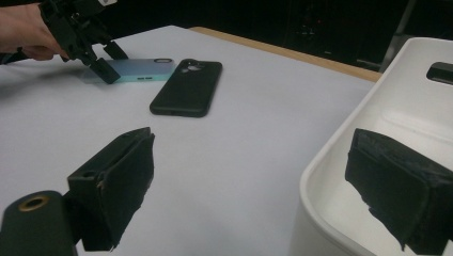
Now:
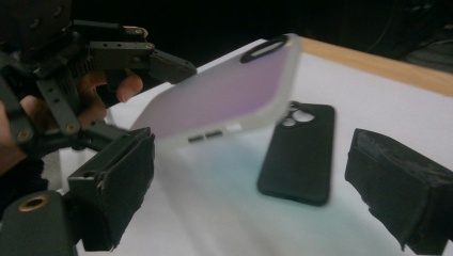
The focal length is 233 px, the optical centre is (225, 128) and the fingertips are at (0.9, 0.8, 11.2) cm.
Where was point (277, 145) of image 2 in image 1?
[172, 82]
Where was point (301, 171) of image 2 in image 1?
[188, 96]
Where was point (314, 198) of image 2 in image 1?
[195, 111]
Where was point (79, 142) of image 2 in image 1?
out of view
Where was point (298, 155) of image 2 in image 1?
[188, 88]
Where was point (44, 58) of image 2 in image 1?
out of view
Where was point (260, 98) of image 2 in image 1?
out of view
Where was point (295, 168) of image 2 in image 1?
[184, 94]
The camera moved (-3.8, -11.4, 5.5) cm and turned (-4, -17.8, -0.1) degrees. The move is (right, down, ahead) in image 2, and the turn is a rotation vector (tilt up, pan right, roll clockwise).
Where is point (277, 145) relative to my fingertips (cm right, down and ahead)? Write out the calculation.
Same point in image 1: (172, 82)
Lens distortion: small
Without the rotation = (172, 82) rotated by (4, 17.8, 0.1) degrees = (245, 66)
Parallax in y = 66 − 145 = -79 px
Pixels from centre = 66 − 128 = -62 px
Depth = (focal length × move down − pixels from centre × move ahead) ÷ parallax = (233 × (-11.4) − (-62) × 5.5) ÷ (-79) = (-2656.2 − (-341)) ÷ (-79) = -2315.2 ÷ (-79) = 29.3 cm
Right of the camera = (x − centre x) × depth ÷ focal length = (277 − 225) × 29.3 ÷ 233 = 6.5 cm
Down from the camera = (y − centre y) × depth ÷ focal length = (145 − 128) × 29.3 ÷ 233 = 2.1 cm
Offset = (right, down, depth) − fingertips = (6.5, 2.1, 29.3) − (0.9, 0.8, 11.2) = (5.6, 1.3, 18.1) cm
Between the fingers? no
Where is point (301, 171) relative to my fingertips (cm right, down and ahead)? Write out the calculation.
Same point in image 1: (188, 96)
Lens distortion: small
Without the rotation = (188, 96) rotated by (4, 17.8, 0.1) degrees = (261, 79)
Parallax in y = 79 − 171 = -92 px
Pixels from centre = 79 − 128 = -49 px
Depth = (focal length × move down − pixels from centre × move ahead) ÷ parallax = (233 × (-11.4) − (-49) × 5.5) ÷ (-92) = (-2656.2 − (-269.5)) ÷ (-92) = -2386.7 ÷ (-92) = 25.9 cm
Right of the camera = (x − centre x) × depth ÷ focal length = (301 − 225) × 25.9 ÷ 233 = 8.4 cm
Down from the camera = (y − centre y) × depth ÷ focal length = (171 − 128) × 25.9 ÷ 233 = 4.8 cm
Offset = (right, down, depth) − fingertips = (8.4, 4.8, 25.9) − (0.9, 0.8, 11.2) = (7.5, 4.0, 14.7) cm
Between the fingers? no
